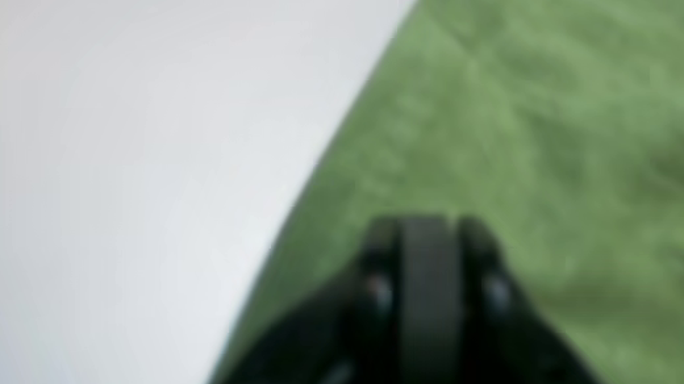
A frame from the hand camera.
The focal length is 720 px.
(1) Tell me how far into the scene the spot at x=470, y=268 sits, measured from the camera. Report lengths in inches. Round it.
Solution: About 4 inches
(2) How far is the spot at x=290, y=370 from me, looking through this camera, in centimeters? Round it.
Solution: About 8 centimeters
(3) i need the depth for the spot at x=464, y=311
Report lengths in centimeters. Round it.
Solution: About 10 centimeters
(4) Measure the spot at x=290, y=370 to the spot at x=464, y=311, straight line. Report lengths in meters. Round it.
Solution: About 0.03 meters
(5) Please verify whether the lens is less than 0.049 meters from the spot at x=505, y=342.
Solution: No
